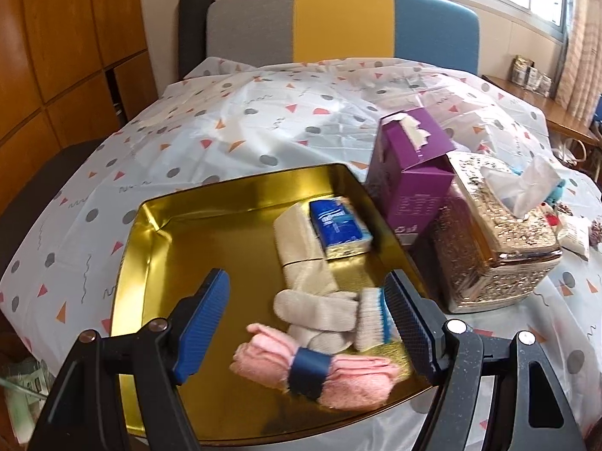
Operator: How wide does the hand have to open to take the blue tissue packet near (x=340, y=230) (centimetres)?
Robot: 5.1 centimetres
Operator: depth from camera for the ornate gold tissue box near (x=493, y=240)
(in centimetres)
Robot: 18.3 centimetres
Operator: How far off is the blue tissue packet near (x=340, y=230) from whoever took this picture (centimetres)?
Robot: 27.9 centimetres
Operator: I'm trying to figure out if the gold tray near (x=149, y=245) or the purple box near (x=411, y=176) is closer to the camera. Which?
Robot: The purple box
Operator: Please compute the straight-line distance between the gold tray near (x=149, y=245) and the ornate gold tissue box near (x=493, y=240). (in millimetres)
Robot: 380 millimetres
